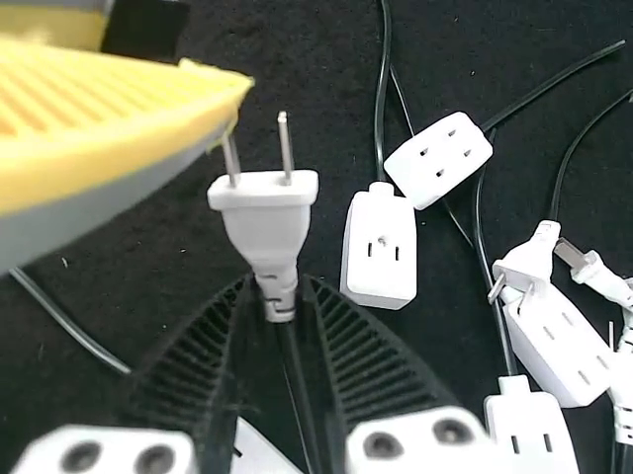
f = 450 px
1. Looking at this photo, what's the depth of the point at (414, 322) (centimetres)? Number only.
20.4
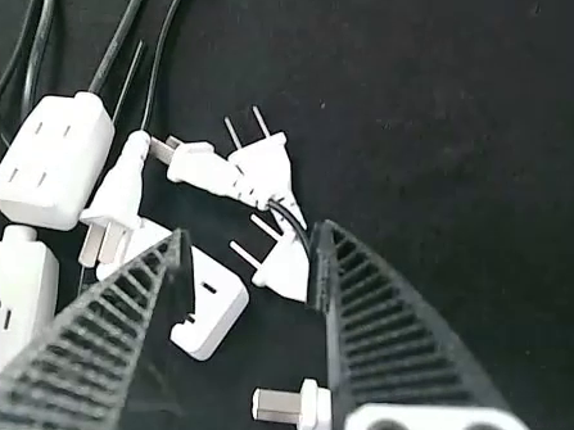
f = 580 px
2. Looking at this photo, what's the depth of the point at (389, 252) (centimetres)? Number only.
22.5
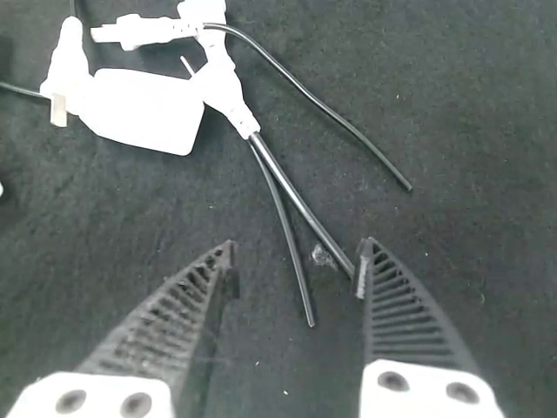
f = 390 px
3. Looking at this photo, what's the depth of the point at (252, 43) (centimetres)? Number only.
19.5
